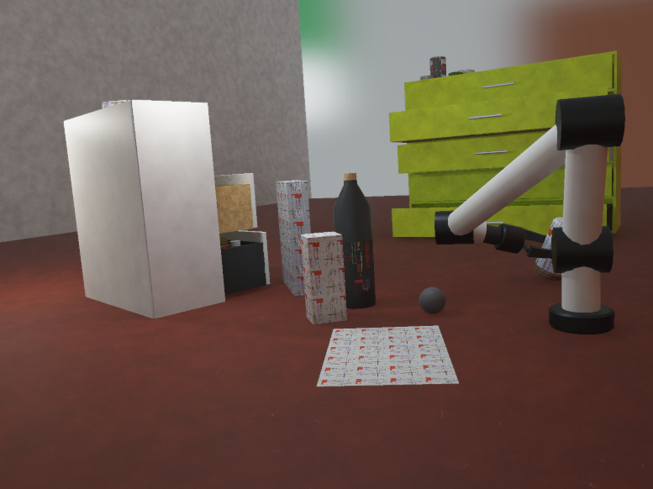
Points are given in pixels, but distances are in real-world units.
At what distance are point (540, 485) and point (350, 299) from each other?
0.751 m

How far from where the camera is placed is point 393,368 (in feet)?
2.882

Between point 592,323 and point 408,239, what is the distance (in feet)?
4.769

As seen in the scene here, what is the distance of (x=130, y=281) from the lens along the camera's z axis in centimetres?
136.0

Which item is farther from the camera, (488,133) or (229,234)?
(488,133)

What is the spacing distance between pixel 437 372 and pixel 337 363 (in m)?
0.168

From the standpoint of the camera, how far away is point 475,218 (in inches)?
48.97

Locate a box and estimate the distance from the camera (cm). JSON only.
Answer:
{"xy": [323, 277], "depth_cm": 115.0}

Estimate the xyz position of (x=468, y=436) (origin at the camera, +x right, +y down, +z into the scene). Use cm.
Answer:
(16.7, 22.6, 64.6)

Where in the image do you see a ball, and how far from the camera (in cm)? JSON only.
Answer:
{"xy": [432, 300], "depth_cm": 115.7}

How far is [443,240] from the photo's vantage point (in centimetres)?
136.6

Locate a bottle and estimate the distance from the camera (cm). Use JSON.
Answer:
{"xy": [355, 244], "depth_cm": 124.7}

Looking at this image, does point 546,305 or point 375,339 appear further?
point 546,305

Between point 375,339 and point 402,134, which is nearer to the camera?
point 375,339

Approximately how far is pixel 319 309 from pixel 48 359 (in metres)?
0.533

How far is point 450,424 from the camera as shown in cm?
67.8

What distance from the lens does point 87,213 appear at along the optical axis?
1.504 meters

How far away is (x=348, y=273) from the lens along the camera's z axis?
1260 millimetres

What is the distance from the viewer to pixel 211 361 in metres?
0.967

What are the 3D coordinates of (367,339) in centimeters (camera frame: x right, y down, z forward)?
(7.8, 17.9, 103.8)
